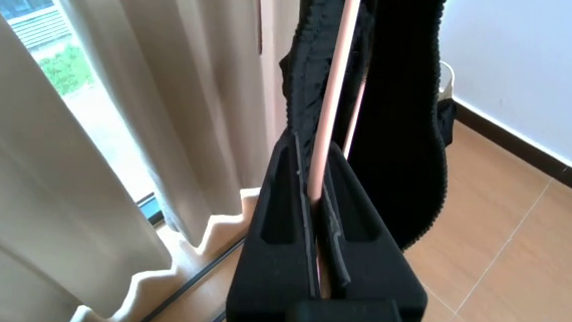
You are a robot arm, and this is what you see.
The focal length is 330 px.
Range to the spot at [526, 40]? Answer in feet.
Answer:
4.2 feet
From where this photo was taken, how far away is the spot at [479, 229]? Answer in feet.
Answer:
4.4 feet
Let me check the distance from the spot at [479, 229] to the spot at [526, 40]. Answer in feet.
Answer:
2.5 feet
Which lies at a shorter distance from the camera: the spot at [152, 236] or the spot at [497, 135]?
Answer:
the spot at [152, 236]
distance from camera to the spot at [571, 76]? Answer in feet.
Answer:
4.1 feet
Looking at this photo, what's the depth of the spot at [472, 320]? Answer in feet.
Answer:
3.6 feet
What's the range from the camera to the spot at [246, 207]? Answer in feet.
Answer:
4.4 feet
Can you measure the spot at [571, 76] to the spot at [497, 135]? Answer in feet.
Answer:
1.3 feet
